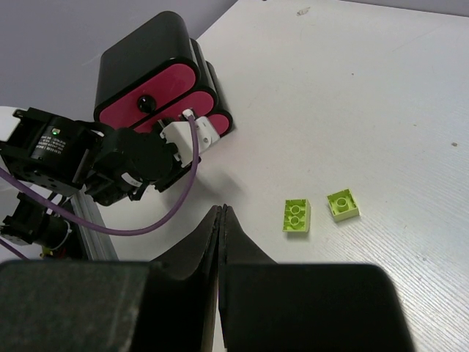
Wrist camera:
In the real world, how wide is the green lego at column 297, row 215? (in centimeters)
Probably around 3.6 centimeters.
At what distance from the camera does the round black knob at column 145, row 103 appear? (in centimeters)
It's roughly 44.5 centimeters from the lens.
